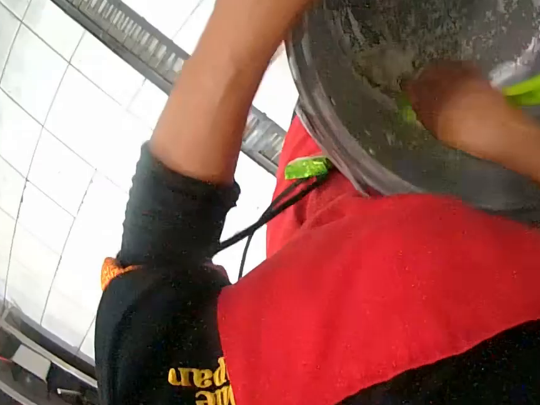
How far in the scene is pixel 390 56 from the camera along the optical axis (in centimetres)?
45.2

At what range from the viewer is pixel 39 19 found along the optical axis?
3.816ft

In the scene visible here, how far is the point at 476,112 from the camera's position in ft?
0.806

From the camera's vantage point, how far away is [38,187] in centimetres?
151.7

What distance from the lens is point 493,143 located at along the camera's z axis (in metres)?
0.235

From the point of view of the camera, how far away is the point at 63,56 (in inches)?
46.60

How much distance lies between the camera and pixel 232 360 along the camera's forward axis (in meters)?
0.173
